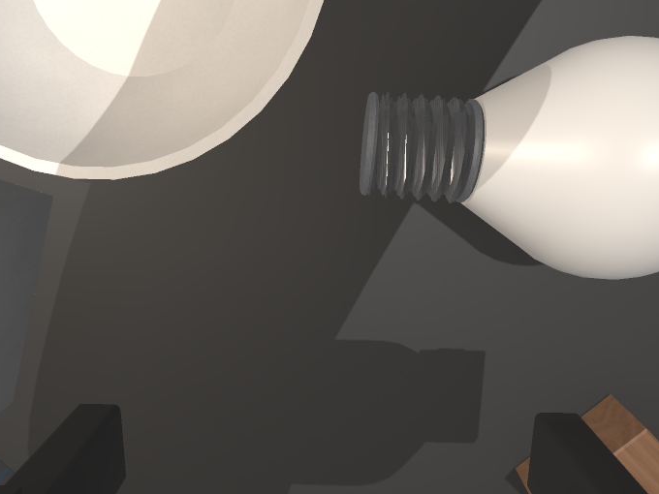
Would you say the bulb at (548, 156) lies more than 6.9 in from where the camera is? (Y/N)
N
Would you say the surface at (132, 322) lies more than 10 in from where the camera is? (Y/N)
N
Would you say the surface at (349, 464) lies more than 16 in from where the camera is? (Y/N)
N
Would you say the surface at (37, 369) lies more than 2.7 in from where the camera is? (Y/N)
Y
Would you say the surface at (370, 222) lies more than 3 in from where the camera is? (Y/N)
Y
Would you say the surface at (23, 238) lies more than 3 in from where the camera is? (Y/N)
Y
